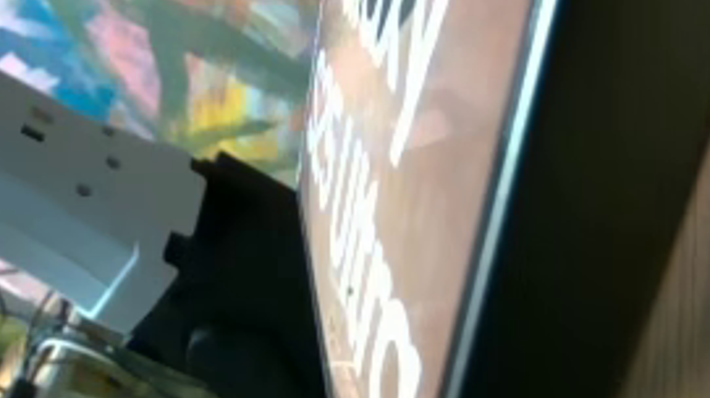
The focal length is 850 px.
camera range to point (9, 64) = 49.5 inches
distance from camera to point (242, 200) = 13.4 inches
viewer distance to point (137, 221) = 12.3 inches
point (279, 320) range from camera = 13.2 inches
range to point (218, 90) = 46.7 inches
